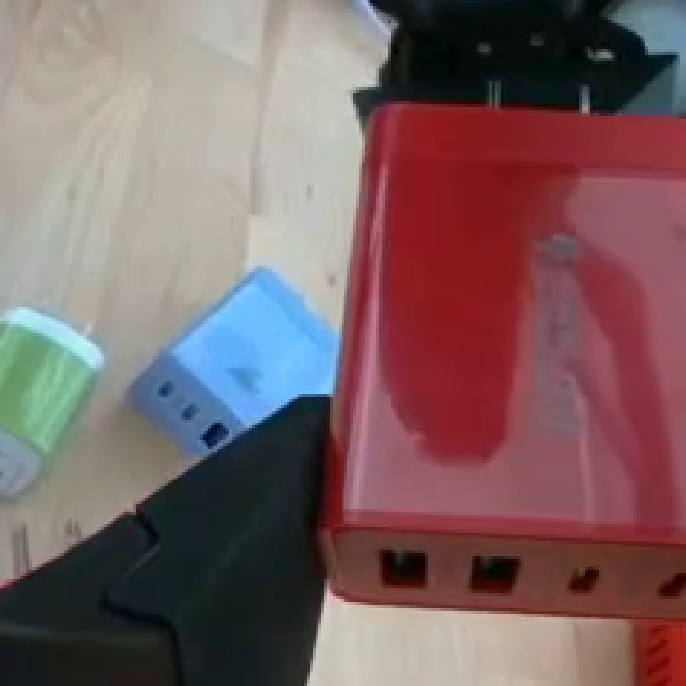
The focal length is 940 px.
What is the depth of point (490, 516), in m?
0.084
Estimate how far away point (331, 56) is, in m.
0.451
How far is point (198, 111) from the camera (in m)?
0.360
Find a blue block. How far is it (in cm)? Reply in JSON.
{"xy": [247, 363], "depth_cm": 26.8}
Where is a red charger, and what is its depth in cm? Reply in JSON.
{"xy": [548, 481], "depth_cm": 8.6}
